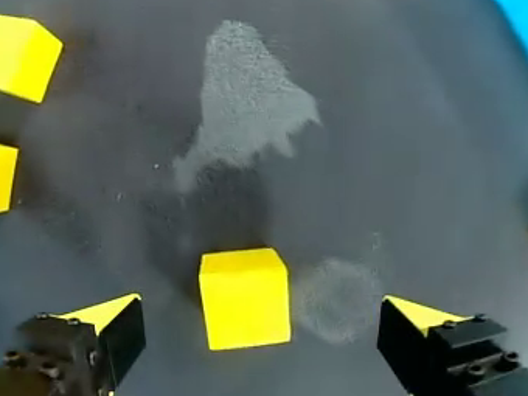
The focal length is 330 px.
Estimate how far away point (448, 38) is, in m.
0.147
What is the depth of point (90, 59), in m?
0.126
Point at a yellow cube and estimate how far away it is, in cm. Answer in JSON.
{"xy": [243, 283], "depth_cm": 10.7}
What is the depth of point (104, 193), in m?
0.129
